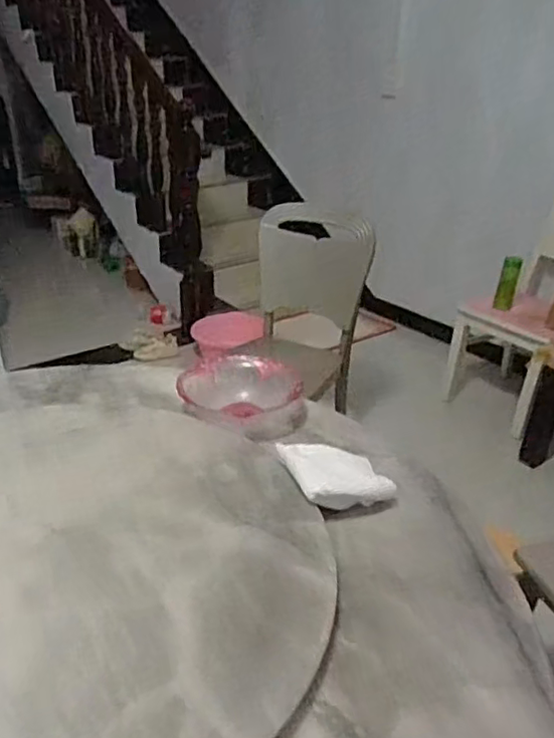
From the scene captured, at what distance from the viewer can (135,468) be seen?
0.896m

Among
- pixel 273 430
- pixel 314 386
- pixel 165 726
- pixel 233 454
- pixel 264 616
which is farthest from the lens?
pixel 314 386

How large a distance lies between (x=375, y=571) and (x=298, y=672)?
22.4 centimetres

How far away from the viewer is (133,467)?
897 mm

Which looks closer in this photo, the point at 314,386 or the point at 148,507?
the point at 148,507

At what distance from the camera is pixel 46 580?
2.302 feet

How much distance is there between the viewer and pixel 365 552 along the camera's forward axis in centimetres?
83.9

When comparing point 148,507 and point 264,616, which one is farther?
point 148,507

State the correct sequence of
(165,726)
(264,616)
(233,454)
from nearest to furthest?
(165,726) < (264,616) < (233,454)

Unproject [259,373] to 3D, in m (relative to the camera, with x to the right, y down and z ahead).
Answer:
(-0.036, 0.014, 1.196)

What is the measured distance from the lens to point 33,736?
0.534 m

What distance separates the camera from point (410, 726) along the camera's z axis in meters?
0.605

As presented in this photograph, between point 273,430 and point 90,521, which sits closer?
point 90,521

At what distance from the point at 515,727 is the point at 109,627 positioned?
429 mm

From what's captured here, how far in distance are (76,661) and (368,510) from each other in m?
0.466

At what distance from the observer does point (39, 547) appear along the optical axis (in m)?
0.751

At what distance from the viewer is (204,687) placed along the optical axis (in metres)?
0.591

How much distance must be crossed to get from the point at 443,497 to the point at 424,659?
0.298m

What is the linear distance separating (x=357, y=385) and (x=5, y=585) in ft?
7.605

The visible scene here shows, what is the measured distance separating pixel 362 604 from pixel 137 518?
311 mm

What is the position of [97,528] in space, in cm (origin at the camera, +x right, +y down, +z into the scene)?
(-23.8, 21.4, 78.6)

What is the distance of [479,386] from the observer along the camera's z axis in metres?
2.522

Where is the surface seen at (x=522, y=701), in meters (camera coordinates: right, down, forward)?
(0.253, 0.348, 0.634)
